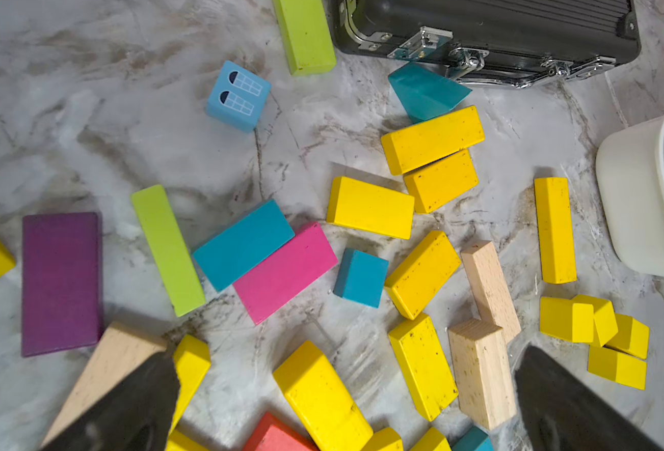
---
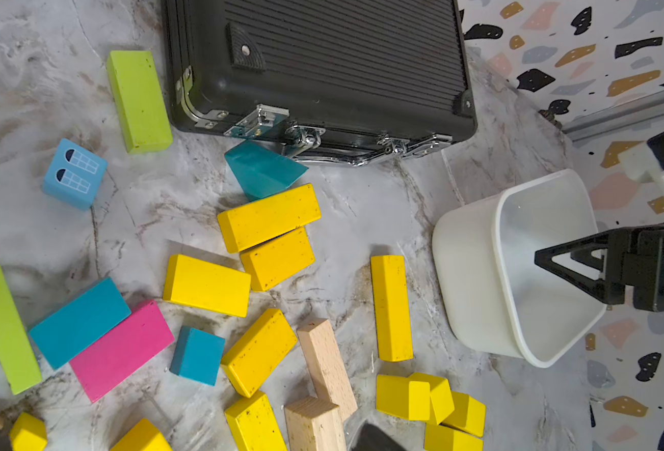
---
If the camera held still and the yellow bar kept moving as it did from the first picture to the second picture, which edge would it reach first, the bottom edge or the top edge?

The bottom edge

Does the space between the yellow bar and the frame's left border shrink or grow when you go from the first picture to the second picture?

Shrink

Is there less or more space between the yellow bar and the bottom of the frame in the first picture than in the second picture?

More

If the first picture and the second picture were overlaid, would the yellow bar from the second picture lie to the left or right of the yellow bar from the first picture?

Left

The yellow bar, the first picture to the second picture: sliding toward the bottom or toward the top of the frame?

Toward the bottom

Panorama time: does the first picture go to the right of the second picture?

No

